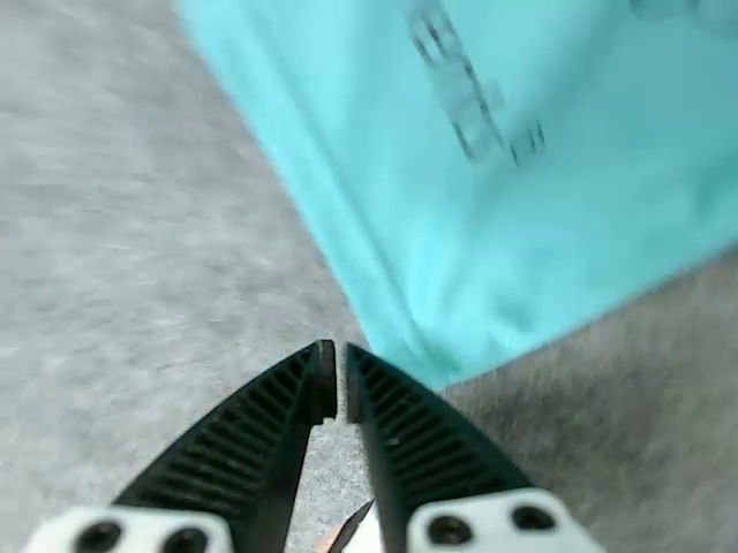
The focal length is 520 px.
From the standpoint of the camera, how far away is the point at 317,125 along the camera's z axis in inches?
7.31

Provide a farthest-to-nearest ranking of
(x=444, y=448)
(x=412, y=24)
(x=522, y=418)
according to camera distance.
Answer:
1. (x=522, y=418)
2. (x=412, y=24)
3. (x=444, y=448)

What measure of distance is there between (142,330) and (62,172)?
6.7 cm

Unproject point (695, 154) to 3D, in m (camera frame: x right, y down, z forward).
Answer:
(0.116, -0.039, 0.179)

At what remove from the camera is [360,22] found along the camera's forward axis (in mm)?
175

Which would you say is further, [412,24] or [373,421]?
[412,24]

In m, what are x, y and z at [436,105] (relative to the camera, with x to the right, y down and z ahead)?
(0.028, -0.057, 0.182)

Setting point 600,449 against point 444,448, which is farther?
point 600,449

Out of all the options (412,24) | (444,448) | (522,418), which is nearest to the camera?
(444,448)

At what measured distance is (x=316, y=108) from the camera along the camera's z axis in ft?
0.60

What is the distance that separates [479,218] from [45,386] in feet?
0.63

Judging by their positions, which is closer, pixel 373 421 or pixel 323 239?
pixel 373 421

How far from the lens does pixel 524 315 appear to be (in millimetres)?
200

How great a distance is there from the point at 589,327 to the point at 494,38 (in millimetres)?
111

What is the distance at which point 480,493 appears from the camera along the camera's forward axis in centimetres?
7.9

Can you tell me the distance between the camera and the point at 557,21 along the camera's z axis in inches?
6.70

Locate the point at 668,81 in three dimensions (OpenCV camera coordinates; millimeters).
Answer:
(103, -62, 173)

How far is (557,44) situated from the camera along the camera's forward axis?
172 mm

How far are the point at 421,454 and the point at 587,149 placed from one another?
0.14 metres

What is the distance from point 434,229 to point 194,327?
10.3cm

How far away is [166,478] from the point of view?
0.09 metres

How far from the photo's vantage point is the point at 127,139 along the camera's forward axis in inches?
7.54

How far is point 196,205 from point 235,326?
50mm
